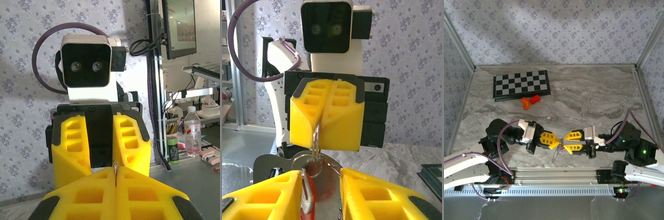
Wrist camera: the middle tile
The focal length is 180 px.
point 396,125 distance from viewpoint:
33.9 in
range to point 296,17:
24.7 in
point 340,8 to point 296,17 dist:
22.2 in
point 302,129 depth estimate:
4.3 in
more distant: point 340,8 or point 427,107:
Point 427,107
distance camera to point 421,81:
30.6 in
